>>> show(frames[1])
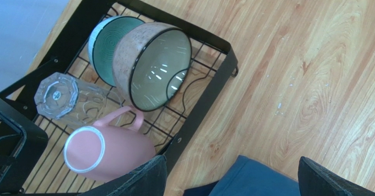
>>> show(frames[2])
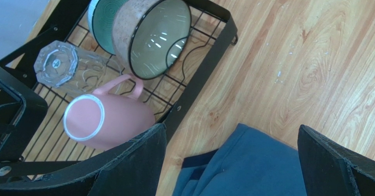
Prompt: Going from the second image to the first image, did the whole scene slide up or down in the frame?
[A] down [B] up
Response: A

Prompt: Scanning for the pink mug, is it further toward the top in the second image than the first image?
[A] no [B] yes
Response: B

